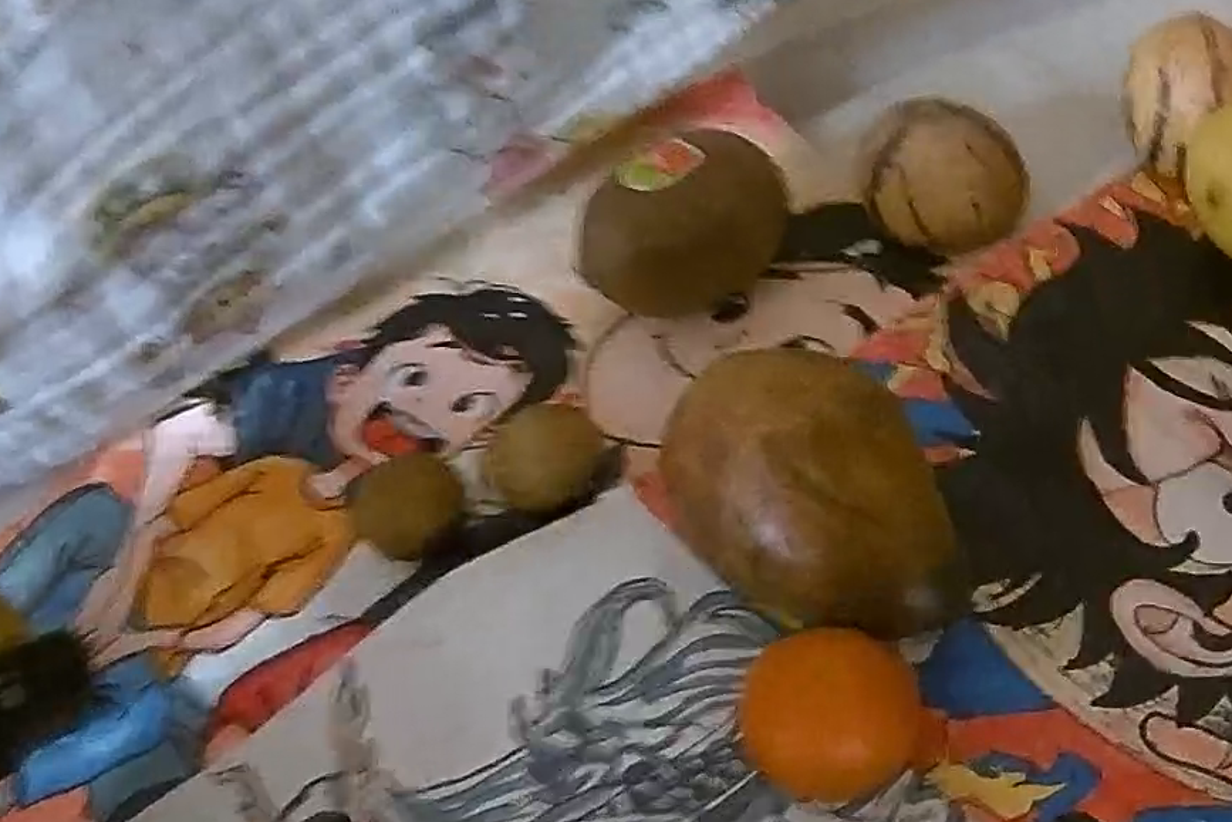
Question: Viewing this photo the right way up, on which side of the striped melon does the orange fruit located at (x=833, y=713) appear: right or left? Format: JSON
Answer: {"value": "left"}

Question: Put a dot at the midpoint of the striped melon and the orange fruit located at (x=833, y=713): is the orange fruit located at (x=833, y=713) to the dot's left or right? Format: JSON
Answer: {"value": "left"}

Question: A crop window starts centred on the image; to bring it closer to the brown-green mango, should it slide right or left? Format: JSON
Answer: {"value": "right"}

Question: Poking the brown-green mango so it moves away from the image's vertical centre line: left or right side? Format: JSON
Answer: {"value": "left"}

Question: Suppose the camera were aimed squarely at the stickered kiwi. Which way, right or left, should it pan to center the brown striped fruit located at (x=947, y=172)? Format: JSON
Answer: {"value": "right"}

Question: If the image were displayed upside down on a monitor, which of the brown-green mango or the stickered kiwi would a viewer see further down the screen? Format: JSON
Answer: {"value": "the stickered kiwi"}

